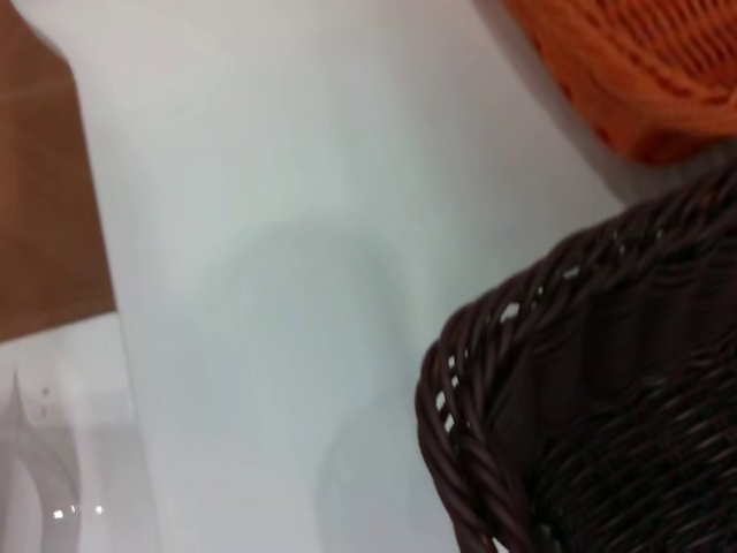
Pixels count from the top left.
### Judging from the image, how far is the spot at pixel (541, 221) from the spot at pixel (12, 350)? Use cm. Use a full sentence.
The straight-line distance between the spot at pixel (541, 221) and the spot at pixel (12, 350) is 21.3 centimetres.

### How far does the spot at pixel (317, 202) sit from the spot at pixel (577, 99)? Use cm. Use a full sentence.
Measured in 3D, the distance from the spot at pixel (577, 99) to the spot at pixel (317, 202) is 11.4 centimetres.

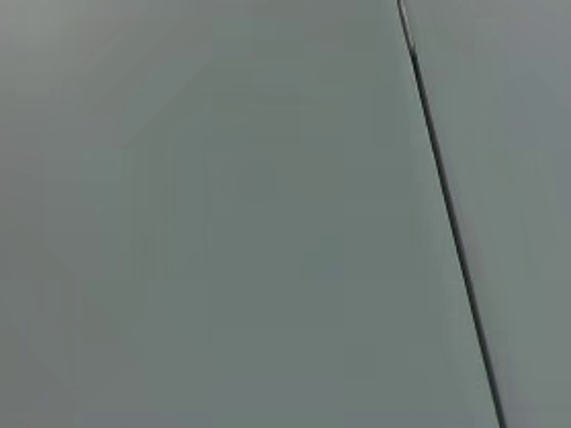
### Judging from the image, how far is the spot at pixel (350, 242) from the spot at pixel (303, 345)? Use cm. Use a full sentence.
The straight-line distance between the spot at pixel (350, 242) and the spot at pixel (303, 345) is 5.4 centimetres.

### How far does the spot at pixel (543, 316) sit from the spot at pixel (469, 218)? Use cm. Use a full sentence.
Measured in 3D, the distance from the spot at pixel (469, 218) to the spot at pixel (543, 316) is 5.7 centimetres.

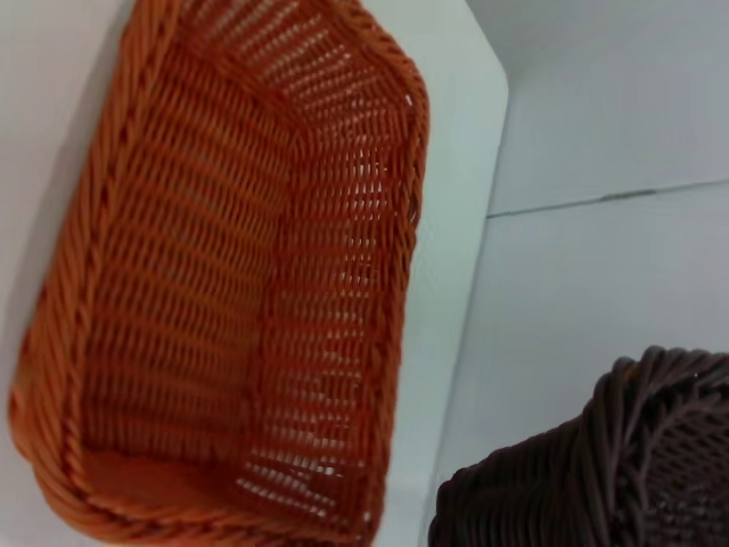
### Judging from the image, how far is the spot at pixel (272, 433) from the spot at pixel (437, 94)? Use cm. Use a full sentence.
The straight-line distance between the spot at pixel (272, 433) and the spot at pixel (437, 94) is 36.4 centimetres.

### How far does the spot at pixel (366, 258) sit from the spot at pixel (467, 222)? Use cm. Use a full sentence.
Measured in 3D, the distance from the spot at pixel (467, 222) to the spot at pixel (366, 258) is 25.5 centimetres.

